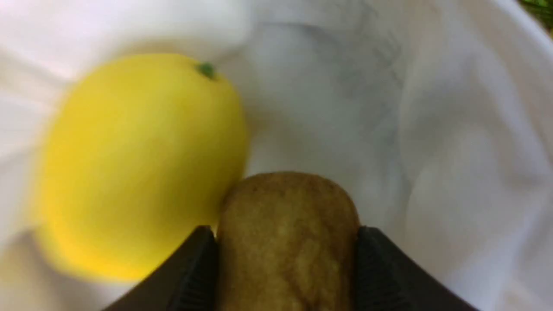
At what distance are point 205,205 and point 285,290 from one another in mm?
44

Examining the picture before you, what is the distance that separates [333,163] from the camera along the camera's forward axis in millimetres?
166

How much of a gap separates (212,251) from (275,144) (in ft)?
0.225

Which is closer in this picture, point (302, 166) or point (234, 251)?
point (234, 251)

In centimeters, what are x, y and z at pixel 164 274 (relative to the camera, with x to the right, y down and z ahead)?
(-2.5, 2.5, 8.7)

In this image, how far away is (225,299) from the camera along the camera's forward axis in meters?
0.104

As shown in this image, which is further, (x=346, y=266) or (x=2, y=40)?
(x=2, y=40)

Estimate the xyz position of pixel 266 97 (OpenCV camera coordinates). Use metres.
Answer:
(-0.005, -0.026, 0.162)

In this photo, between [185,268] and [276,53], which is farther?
[276,53]

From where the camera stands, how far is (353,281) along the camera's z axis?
10.8 centimetres

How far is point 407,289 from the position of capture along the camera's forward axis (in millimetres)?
81

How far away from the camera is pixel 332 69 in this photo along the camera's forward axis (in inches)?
6.35

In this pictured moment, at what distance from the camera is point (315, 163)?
0.543 feet

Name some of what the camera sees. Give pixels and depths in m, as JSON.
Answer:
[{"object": "kiwi", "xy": [287, 241], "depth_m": 0.102}]

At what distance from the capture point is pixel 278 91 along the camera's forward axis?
0.162 metres

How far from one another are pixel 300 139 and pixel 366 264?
0.239 ft

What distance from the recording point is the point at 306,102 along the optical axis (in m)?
0.163
